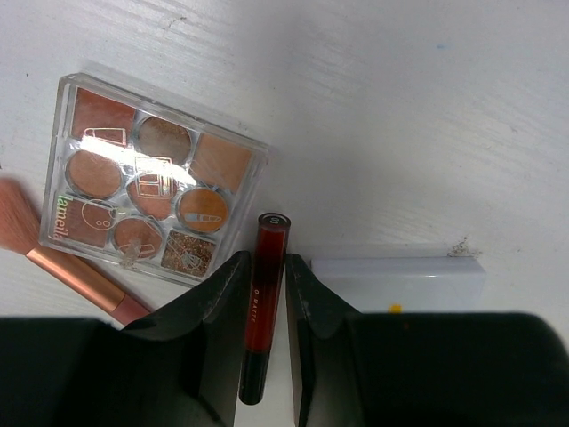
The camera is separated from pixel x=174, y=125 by 5 inches.
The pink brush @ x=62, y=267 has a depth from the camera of 5 inches.
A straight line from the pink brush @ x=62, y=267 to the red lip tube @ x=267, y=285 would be 3 inches long.
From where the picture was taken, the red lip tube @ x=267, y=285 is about 6 inches away.
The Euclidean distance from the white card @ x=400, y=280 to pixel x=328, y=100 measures 3 inches.
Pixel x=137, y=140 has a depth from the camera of 5 inches.
